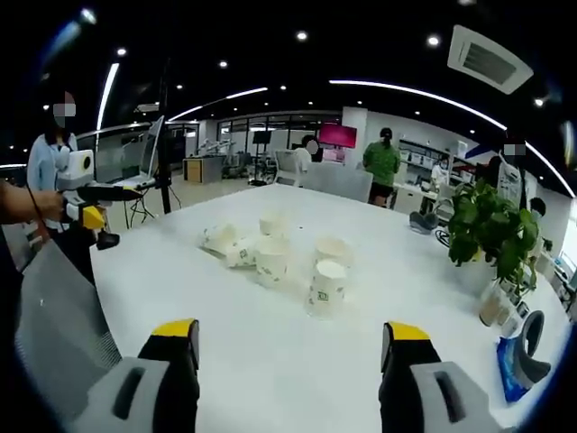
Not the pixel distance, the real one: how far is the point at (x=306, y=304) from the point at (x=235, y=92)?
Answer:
5.31 m
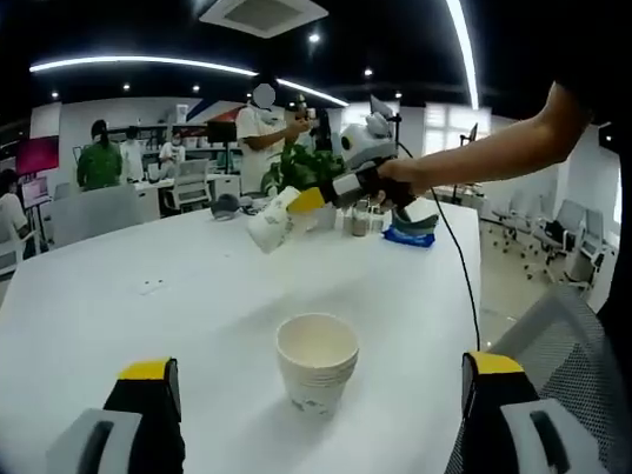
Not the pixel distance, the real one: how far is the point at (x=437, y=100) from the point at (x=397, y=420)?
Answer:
5.99 m
